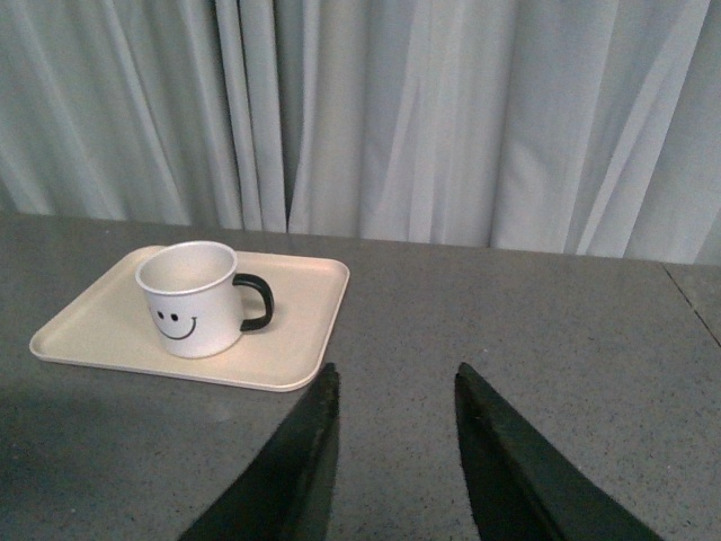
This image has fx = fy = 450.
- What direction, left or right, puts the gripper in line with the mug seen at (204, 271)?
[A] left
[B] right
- [A] left
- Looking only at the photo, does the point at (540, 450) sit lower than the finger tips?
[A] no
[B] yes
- [B] yes
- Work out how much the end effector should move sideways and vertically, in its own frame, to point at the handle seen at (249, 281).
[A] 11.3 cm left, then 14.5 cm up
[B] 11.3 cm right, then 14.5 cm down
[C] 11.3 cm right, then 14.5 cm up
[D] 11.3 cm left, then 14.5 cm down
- [D] 11.3 cm left, then 14.5 cm down
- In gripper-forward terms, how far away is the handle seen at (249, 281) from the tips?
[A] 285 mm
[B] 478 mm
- [A] 285 mm
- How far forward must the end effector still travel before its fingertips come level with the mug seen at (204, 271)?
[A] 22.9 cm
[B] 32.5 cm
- [B] 32.5 cm
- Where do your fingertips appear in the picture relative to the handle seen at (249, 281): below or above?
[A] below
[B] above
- [A] below
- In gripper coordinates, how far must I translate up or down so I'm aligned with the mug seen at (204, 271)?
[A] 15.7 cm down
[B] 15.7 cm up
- [A] 15.7 cm down
